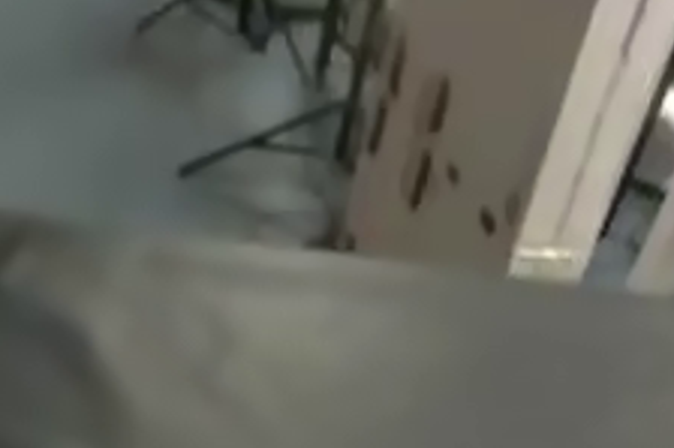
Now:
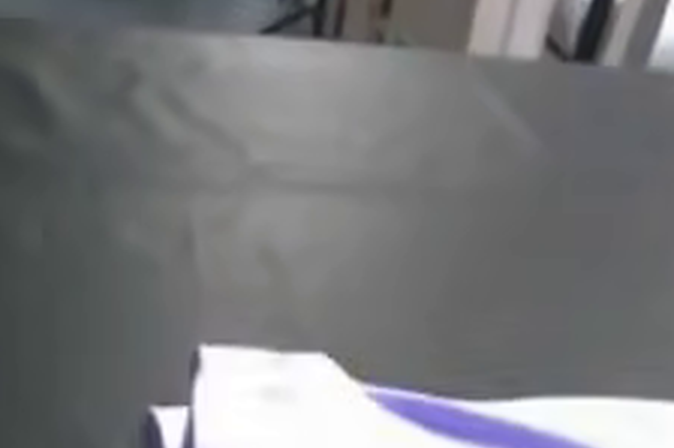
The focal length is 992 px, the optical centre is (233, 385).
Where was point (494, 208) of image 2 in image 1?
out of view
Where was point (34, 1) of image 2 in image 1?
[49, 70]
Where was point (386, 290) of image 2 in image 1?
out of view
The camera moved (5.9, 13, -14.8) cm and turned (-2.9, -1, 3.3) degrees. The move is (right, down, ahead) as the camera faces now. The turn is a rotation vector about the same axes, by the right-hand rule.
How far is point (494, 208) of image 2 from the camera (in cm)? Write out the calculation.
Same point in image 1: out of view, so can't triangulate
Depth ≈ 47.8 cm
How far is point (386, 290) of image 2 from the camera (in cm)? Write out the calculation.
Same point in image 1: out of view, so can't triangulate
Depth ≈ 41.4 cm
